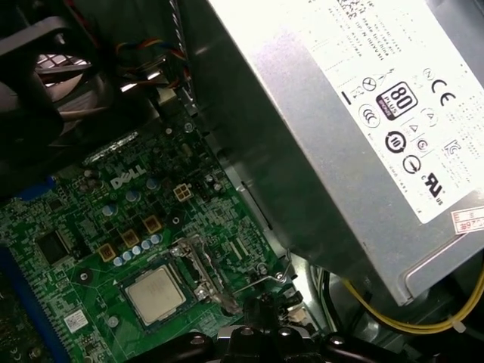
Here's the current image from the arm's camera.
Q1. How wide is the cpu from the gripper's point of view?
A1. 3.4 cm

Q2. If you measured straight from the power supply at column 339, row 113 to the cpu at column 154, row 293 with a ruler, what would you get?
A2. 17.9 cm

